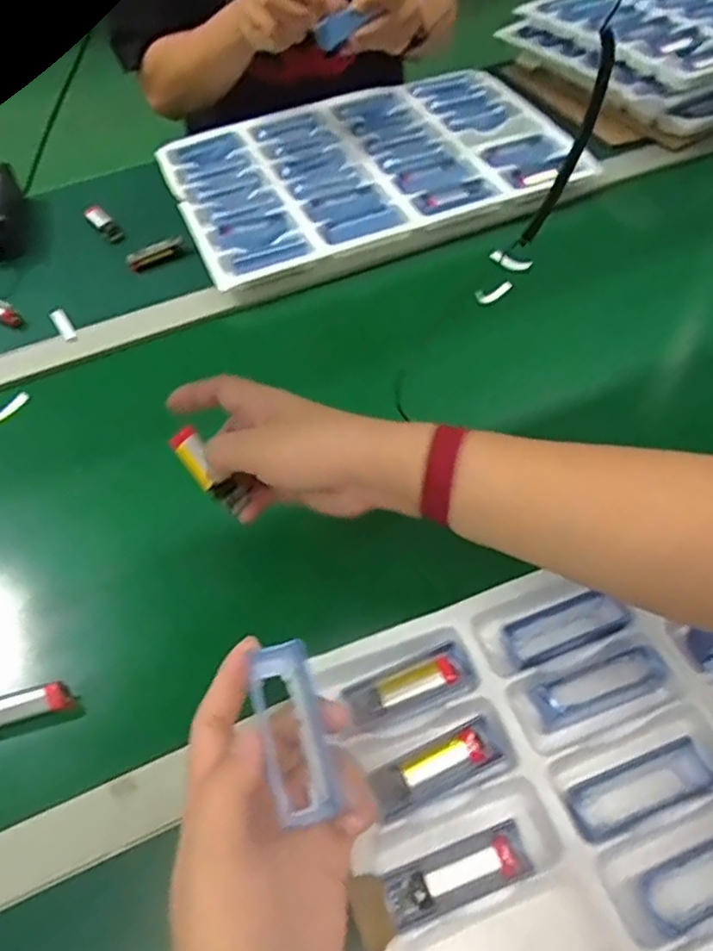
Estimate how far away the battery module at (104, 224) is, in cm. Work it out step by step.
Endpoints: (87, 208), (120, 241)
Physical size ≈ 5.4 cm
Size in pixels = √((120 − 87)² + (241 − 208)²) = 47 px
Focal length ≈ 680 px
Depth = focal length × physical size / size in pixels = 680 × 5.4 / 47 = 78.1 cm
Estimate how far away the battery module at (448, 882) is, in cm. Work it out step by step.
Endpoints: (389, 906), (523, 846)
Physical size ≈ 7.7 cm
Size in pixels = √((523 − 389)² + (906 − 846)²) = 147 px
Depth = focal length × physical size / size in pixels = 680 × 7.7 / 147 = 35.6 cm
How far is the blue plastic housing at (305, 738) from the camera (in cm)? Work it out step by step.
Endpoints: (269, 646), (315, 826)
Physical size ≈ 8.7 cm
Size in pixels = √((315 − 269)² + (826 − 646)²) = 186 px
Depth = focal length × physical size / size in pixels = 680 × 8.7 / 186 = 31.8 cm
